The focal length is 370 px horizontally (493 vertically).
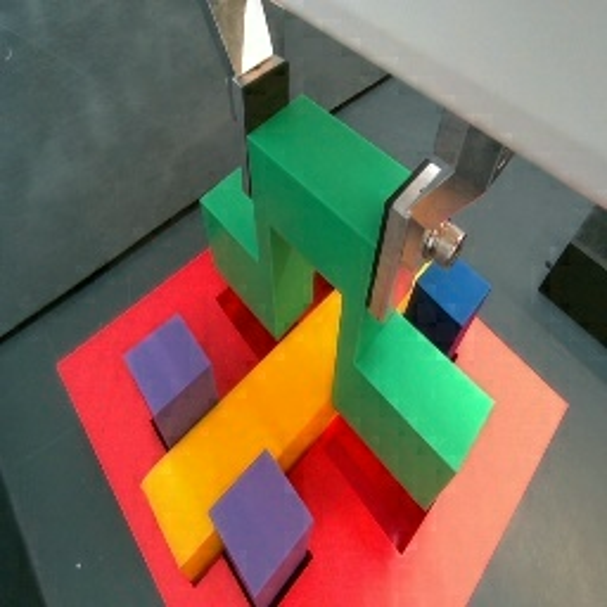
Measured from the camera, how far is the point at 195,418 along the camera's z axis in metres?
0.19

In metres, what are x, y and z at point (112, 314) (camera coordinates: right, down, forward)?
(-0.158, 0.005, 0.317)

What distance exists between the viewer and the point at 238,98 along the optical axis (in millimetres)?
146

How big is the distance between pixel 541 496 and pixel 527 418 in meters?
0.07

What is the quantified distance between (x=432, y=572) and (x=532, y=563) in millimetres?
102

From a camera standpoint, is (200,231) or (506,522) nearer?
(506,522)

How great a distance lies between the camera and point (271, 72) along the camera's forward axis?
5.85 inches

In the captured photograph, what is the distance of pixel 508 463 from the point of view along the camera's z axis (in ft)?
0.70

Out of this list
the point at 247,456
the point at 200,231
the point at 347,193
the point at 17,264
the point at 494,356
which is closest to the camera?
the point at 347,193

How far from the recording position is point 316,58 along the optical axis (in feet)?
1.43

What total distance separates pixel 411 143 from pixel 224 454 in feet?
1.21

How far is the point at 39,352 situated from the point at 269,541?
0.836 ft

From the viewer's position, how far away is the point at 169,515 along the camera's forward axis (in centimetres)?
17.0

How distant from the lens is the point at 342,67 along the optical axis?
45.6 cm

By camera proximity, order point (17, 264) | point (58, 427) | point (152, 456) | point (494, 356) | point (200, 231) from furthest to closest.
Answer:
point (200, 231), point (17, 264), point (58, 427), point (494, 356), point (152, 456)

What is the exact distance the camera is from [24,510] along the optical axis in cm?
24.3

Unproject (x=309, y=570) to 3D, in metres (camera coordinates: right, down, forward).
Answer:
(0.007, 0.100, 0.187)

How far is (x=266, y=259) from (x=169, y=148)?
218mm

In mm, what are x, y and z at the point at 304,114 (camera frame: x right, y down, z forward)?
(4, -61, 159)

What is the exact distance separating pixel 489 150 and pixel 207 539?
0.16 meters

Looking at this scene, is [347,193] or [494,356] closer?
[347,193]

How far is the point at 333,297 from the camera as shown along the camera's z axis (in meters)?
0.23

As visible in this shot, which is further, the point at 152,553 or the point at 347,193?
the point at 152,553
